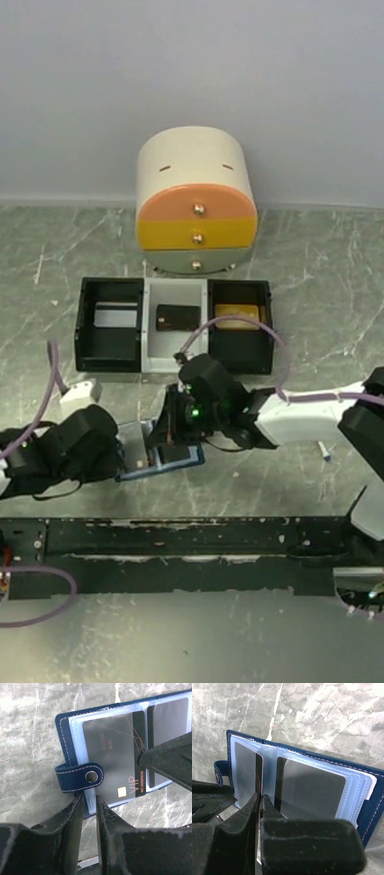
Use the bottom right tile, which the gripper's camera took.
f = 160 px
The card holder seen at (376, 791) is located 8.9cm from the end effector's fingertips.
